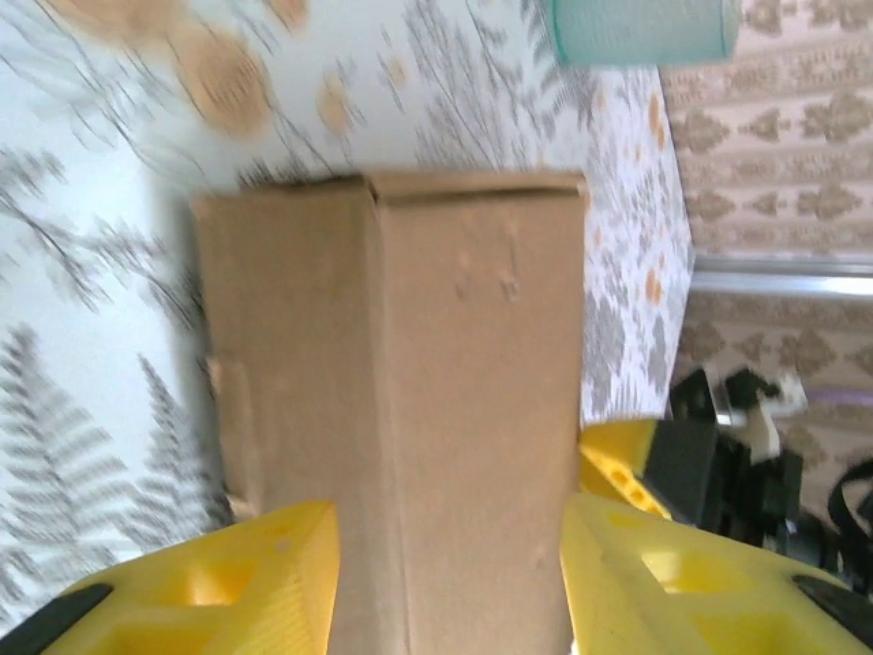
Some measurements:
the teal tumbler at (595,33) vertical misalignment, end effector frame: 9.3 cm up
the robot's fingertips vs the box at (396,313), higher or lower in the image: lower
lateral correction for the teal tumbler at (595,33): right
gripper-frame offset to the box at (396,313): 1.4 cm to the left, 1.2 cm up, 6.4 cm forward
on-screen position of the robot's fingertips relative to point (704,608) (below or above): above
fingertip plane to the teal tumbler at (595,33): 28.5 cm
